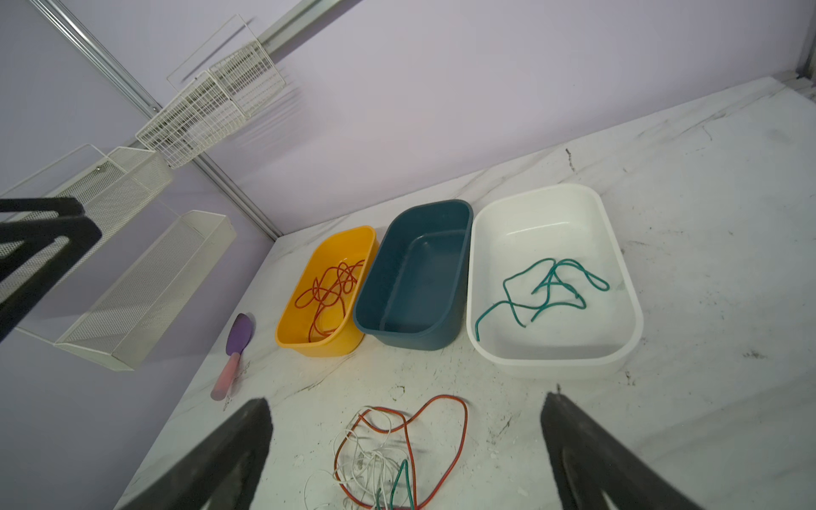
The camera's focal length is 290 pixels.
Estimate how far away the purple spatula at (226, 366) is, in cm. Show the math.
Actual size ≈ 18.5 cm
Edge pixels: (213, 398), (248, 316)
Apparent size = √((248 - 213)² + (398 - 316)²) = 89 px
Depth = focal length × actual size / apparent size = 290 × 18.5 / 89 = 60.3 cm
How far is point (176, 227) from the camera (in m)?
0.692
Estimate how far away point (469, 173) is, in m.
0.677
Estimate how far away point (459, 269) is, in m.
0.387
